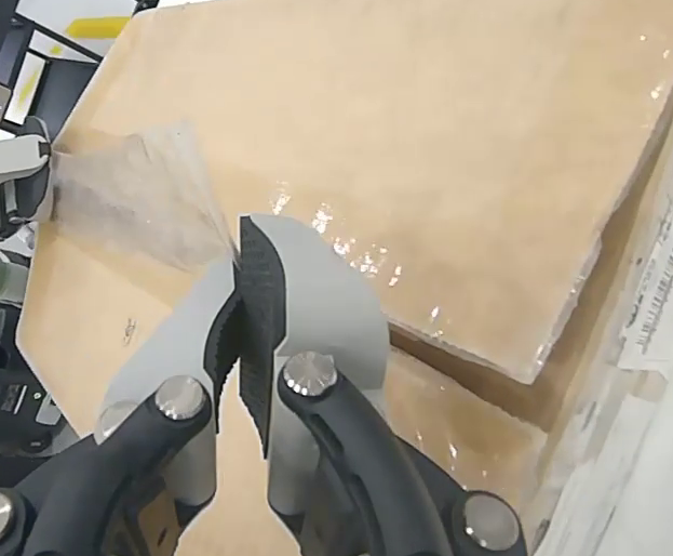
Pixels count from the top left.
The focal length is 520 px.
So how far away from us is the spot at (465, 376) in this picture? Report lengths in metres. approximately 0.147 m
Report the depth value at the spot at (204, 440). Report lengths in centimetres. approximately 8.2 cm
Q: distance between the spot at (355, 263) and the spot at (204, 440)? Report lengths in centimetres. approximately 9.1 cm
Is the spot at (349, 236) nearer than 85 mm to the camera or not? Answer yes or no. no
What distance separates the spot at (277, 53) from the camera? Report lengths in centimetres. approximately 21.7 cm
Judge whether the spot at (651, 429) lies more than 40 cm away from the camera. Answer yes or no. no
